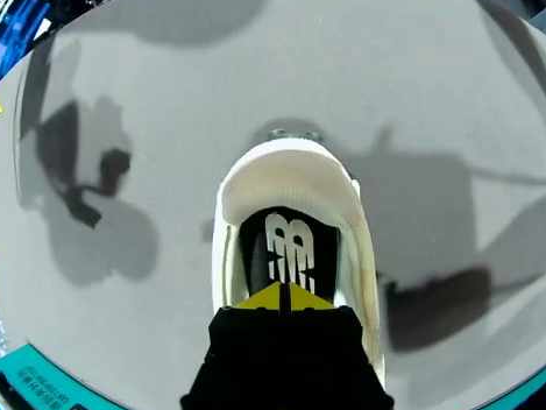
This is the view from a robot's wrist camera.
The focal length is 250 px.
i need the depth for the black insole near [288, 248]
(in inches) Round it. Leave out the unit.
6
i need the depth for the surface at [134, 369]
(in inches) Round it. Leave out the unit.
8
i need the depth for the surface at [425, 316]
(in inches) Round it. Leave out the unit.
7
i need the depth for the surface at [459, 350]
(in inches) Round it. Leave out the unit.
7
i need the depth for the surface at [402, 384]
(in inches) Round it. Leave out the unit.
7
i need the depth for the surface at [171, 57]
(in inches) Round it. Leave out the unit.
8
